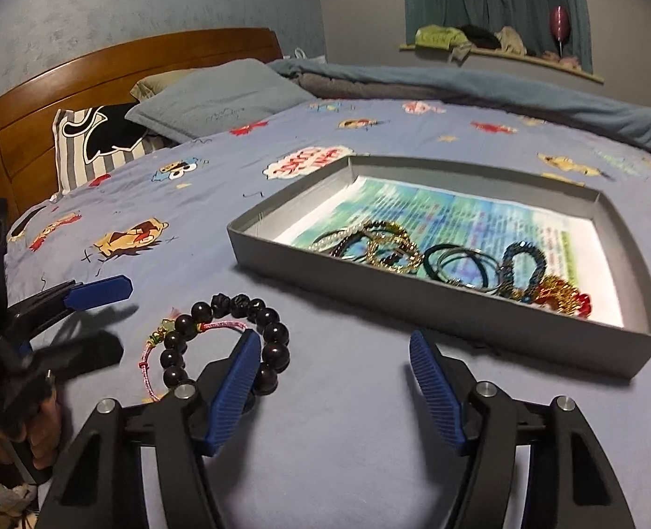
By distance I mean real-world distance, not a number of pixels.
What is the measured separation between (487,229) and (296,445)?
0.212 metres

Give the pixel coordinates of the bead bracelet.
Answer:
(276, 331)

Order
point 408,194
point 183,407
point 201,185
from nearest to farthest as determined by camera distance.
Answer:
point 183,407 → point 408,194 → point 201,185

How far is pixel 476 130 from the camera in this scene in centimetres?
53.7

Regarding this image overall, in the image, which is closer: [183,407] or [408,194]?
[183,407]

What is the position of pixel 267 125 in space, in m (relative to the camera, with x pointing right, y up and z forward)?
(-0.159, 0.377, 0.707)

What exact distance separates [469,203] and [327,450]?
0.247 metres

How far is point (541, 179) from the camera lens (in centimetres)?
21.1

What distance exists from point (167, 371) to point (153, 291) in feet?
0.344

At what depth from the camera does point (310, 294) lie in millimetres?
185

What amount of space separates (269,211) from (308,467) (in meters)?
0.203

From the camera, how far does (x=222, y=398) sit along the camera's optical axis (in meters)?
0.075

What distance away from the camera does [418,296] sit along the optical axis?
134mm

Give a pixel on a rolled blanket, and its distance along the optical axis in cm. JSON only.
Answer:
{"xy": [477, 88], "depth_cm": 81.3}

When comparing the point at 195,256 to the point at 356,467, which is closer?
the point at 356,467

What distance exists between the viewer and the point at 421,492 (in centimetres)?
7.8

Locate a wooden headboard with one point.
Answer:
[56,97]

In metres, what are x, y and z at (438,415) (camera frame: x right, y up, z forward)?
(0.035, -0.048, 0.077)

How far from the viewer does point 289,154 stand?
0.472 m

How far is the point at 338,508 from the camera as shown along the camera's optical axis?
78 mm
